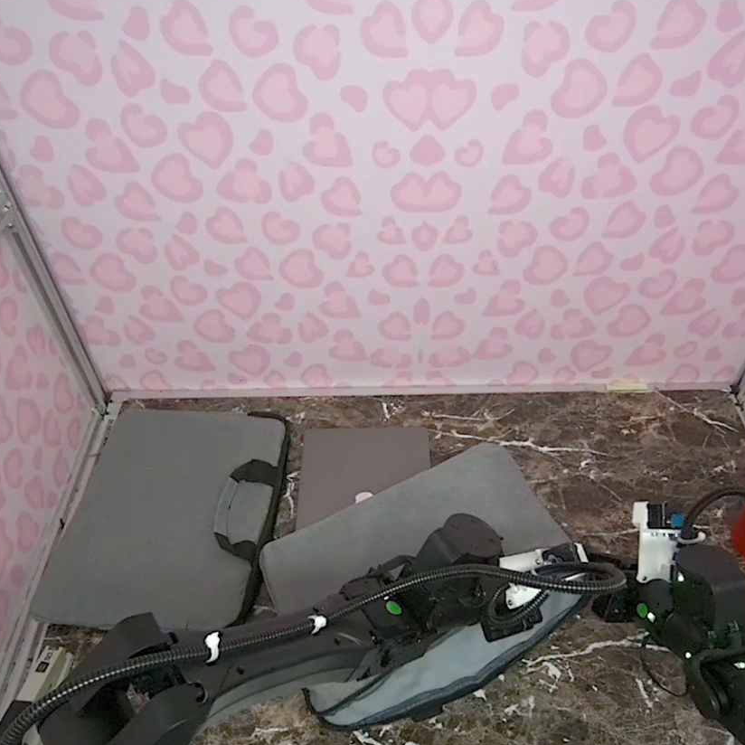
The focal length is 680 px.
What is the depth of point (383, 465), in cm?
113.0
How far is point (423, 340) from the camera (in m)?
1.188
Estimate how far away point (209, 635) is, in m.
0.477
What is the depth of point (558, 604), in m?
0.846
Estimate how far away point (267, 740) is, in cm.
85.3
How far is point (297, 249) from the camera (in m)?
1.057
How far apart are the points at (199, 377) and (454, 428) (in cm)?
47.9
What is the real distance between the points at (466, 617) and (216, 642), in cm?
27.8
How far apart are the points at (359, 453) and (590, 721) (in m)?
0.541
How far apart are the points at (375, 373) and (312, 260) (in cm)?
25.5
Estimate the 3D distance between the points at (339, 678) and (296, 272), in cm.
71.4
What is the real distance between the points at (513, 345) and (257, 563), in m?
0.587
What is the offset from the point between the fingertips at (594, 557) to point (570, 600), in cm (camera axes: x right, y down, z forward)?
-3.8, 5.0, -2.4
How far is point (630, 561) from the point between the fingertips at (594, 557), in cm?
8.1
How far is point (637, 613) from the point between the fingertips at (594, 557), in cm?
12.3
